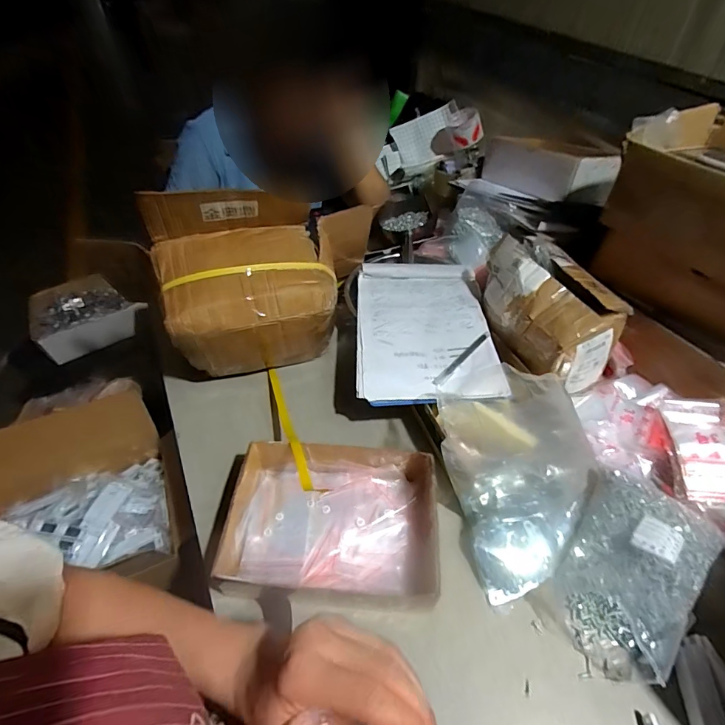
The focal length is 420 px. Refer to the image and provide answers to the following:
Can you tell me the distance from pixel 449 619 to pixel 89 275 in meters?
1.21

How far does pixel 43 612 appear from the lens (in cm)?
27.7

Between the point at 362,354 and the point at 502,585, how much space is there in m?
0.35

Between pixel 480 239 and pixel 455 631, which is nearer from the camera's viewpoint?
pixel 455 631

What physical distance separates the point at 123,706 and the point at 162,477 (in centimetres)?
64.2

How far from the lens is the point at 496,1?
3.315 ft

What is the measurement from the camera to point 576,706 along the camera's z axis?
44.4 centimetres

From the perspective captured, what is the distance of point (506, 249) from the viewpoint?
664 mm

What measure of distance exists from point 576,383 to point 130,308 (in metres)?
1.01

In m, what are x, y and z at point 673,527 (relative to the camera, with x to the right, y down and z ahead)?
(0.358, 0.190, 0.487)

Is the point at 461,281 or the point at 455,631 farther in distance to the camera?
the point at 461,281

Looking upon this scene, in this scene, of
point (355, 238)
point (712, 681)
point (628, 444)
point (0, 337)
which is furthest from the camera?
point (0, 337)

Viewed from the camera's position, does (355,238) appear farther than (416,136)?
No

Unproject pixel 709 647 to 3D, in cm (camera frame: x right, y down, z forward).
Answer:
(37.5, 30.9, 45.9)

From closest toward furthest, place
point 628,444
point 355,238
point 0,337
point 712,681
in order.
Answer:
point 712,681 → point 628,444 → point 355,238 → point 0,337

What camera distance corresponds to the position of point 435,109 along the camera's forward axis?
3.884 feet

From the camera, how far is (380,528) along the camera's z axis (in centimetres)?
53.5

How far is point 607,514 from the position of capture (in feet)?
1.70

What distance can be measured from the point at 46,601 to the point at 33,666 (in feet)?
0.26

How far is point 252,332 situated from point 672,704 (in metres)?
0.64

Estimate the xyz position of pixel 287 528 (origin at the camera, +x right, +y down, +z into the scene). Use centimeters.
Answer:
(-9.4, 20.9, 53.3)

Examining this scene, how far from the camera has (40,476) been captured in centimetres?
77.3

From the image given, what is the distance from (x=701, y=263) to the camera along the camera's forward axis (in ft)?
1.90
